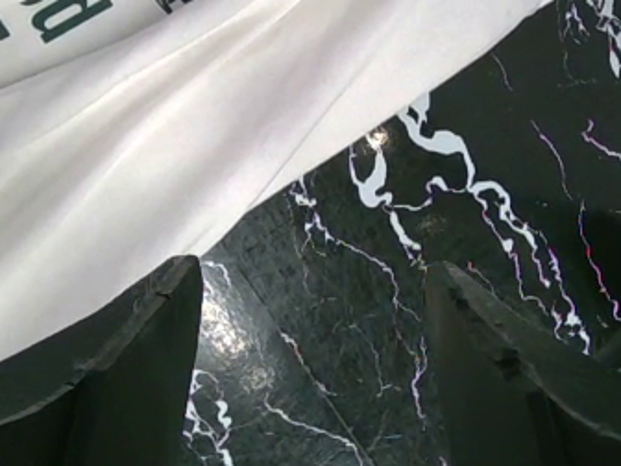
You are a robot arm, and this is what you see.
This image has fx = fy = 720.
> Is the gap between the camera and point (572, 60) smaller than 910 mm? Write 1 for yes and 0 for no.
1
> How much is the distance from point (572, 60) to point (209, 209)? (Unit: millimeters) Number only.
224
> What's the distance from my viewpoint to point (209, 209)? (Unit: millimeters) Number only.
300
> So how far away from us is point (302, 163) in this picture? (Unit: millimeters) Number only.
316
